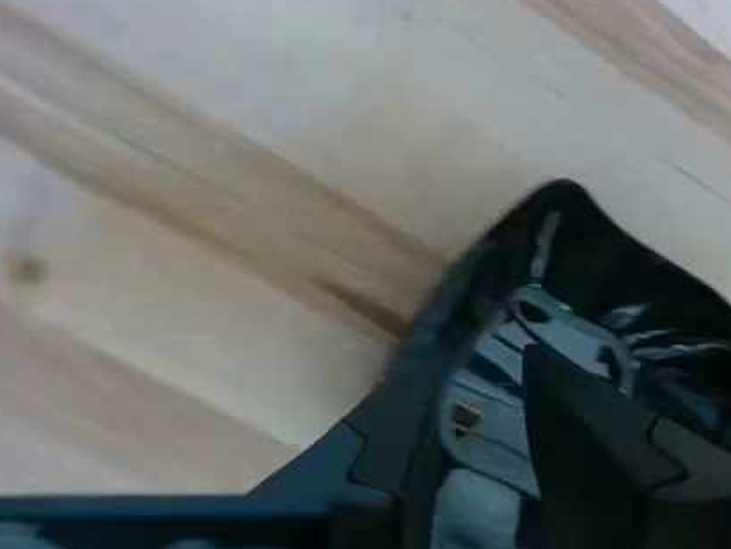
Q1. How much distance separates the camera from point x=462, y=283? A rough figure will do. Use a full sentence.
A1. Seen from the camera, point x=462, y=283 lies at a depth of 5 in.

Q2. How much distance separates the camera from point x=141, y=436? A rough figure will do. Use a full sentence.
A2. Seen from the camera, point x=141, y=436 lies at a depth of 6 in.

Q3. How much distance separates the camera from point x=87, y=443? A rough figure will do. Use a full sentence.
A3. Seen from the camera, point x=87, y=443 lies at a depth of 6 in.

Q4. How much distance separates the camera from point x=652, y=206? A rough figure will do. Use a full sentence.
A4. Seen from the camera, point x=652, y=206 lies at a depth of 5 in.

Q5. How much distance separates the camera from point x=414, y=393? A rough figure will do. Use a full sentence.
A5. Seen from the camera, point x=414, y=393 lies at a depth of 3 in.

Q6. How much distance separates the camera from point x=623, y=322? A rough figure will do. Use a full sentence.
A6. Seen from the camera, point x=623, y=322 lies at a depth of 4 in.

